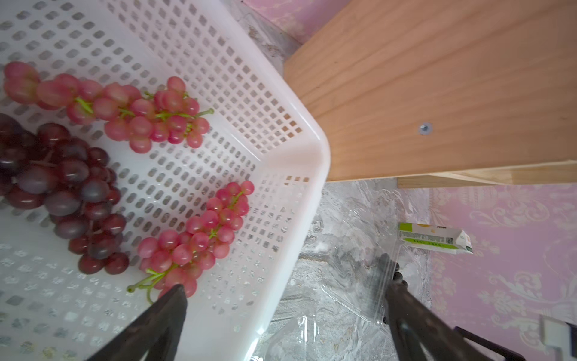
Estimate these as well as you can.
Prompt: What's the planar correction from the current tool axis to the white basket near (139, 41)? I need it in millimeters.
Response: 160 millimeters to the left, 112 millimeters up

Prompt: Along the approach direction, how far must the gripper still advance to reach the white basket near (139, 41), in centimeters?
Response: approximately 19.7 centimeters

